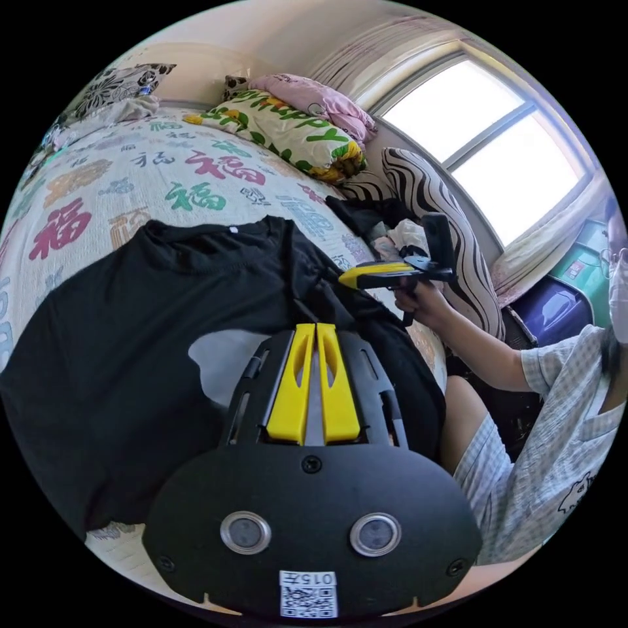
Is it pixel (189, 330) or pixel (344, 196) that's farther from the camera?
pixel (344, 196)
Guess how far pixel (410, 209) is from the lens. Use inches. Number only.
24.0
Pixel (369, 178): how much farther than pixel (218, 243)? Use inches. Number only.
21.8
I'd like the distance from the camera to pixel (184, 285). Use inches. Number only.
6.2
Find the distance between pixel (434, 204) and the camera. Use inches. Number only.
20.8
